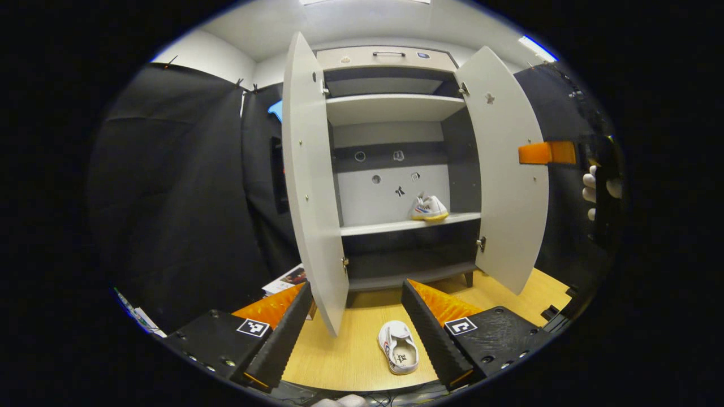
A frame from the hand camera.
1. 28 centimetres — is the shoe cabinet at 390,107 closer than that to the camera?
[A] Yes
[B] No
B
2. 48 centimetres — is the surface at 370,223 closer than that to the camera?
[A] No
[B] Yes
A
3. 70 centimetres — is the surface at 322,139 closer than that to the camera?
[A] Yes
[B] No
A
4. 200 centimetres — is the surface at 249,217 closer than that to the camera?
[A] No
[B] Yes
B
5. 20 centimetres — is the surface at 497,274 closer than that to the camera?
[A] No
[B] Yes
A
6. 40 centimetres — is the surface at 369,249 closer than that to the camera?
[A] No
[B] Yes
A
